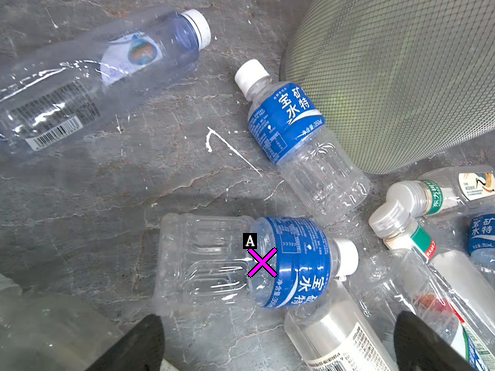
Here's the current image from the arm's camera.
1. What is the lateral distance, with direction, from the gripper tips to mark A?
left 0.4 inches
